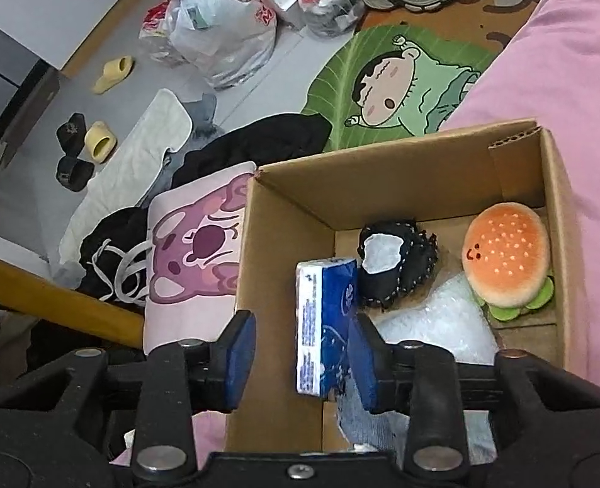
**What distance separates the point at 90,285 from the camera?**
104cm

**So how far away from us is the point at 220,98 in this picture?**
123cm

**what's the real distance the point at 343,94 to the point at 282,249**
80cm

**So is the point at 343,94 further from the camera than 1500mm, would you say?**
No

